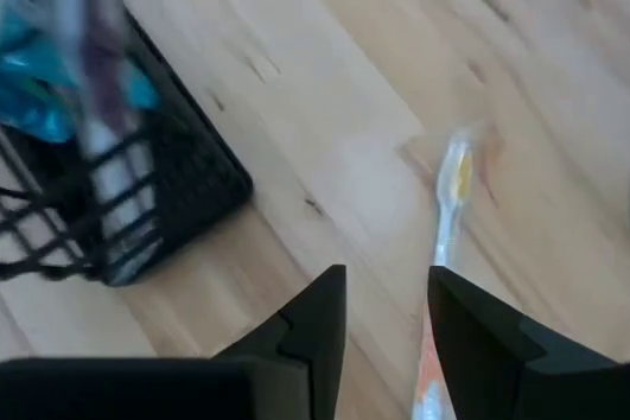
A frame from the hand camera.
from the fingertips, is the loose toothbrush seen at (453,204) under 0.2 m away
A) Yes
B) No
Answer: A
